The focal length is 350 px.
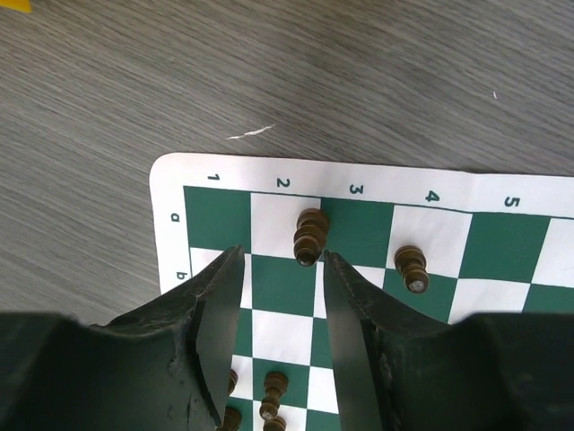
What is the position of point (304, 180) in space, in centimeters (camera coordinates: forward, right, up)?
(17.8, 0.8, 1.7)

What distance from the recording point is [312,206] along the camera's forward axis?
0.183 metres

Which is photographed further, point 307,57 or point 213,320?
point 307,57

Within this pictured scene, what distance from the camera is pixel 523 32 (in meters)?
0.144

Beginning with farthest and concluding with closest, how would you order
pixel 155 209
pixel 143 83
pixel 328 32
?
pixel 155 209, pixel 143 83, pixel 328 32

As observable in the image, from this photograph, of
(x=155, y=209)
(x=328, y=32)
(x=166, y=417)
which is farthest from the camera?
(x=155, y=209)

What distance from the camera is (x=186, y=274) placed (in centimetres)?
21.0

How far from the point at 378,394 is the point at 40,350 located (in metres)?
0.054

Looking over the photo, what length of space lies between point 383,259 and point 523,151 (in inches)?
3.25

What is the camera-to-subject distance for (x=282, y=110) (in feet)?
0.554

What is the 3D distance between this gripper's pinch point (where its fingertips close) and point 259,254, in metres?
0.049

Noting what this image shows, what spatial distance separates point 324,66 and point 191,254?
124 millimetres

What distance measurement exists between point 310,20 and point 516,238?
14.2cm

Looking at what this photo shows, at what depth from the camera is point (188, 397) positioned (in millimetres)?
70

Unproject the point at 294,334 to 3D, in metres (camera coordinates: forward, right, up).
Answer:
(0.212, 0.004, -0.072)

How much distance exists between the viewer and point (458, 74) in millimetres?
152

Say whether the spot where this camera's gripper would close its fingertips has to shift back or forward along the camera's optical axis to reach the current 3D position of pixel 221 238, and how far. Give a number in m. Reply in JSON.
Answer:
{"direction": "forward", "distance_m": 0.048}

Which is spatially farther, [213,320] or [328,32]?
[328,32]

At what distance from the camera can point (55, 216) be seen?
8.30 inches

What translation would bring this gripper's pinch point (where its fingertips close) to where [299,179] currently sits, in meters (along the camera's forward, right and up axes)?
(0.029, 0.008, 0.036)

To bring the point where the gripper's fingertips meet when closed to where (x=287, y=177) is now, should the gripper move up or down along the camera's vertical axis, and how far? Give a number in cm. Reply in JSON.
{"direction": "up", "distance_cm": 3.7}

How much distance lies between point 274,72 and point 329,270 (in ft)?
0.317

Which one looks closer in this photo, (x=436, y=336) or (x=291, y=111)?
(x=436, y=336)

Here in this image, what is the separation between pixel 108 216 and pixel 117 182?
0.023 m

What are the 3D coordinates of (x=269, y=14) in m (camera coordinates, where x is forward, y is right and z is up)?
(0.155, -0.008, 0.089)

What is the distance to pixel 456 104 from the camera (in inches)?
6.17

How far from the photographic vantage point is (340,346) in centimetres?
9.8
